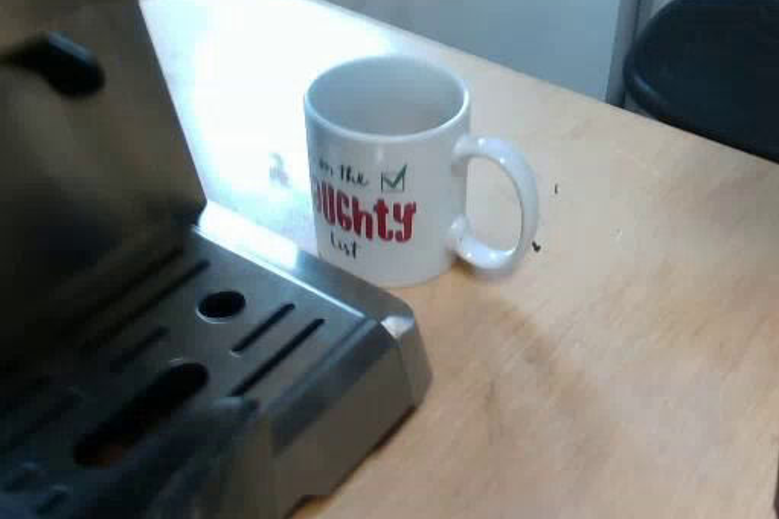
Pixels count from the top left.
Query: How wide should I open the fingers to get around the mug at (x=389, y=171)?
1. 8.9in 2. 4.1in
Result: 2
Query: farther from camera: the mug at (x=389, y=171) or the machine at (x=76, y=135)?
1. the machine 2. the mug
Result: 2
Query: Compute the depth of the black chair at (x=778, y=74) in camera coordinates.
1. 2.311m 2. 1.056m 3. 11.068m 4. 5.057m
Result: 2
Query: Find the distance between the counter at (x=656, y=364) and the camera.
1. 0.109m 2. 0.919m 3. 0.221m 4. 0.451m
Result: 4
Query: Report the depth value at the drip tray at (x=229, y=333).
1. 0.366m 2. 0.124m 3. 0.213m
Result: 1
